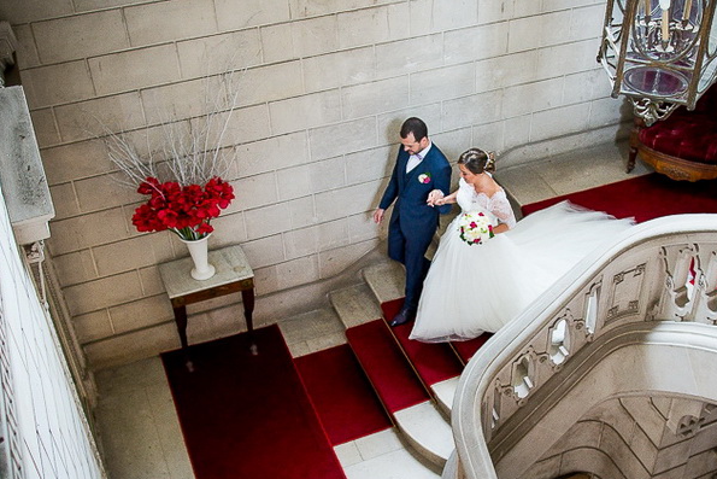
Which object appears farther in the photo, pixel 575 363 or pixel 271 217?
pixel 271 217

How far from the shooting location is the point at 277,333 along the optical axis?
298 inches

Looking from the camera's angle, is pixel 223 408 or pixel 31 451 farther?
pixel 223 408

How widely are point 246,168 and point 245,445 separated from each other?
2.04 m

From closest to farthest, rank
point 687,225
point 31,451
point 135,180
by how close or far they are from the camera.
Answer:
point 31,451 → point 687,225 → point 135,180

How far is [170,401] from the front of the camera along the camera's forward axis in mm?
7013

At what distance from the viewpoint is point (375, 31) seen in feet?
21.2

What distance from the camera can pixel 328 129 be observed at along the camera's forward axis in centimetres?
676

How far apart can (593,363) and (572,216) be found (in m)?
1.50

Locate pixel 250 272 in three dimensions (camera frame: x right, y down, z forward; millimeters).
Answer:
(-805, 247, 6829)

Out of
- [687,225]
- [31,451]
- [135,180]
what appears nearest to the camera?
[31,451]

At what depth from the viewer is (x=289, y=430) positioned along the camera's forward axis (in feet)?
22.2

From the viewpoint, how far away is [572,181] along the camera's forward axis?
24.7ft

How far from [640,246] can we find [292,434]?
303 cm

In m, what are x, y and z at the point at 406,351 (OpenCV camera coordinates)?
(0.37, 0.87, 6.91)

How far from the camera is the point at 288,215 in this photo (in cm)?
706

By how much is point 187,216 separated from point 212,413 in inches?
63.1

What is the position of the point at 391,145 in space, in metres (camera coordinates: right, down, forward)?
(0.26, -0.73, 7.04)

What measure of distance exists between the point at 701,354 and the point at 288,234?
3.36 m

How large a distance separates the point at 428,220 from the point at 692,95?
221 centimetres

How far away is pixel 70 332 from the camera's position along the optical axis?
21.6 ft

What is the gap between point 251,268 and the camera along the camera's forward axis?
7155 millimetres

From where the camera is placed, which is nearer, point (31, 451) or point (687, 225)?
point (31, 451)
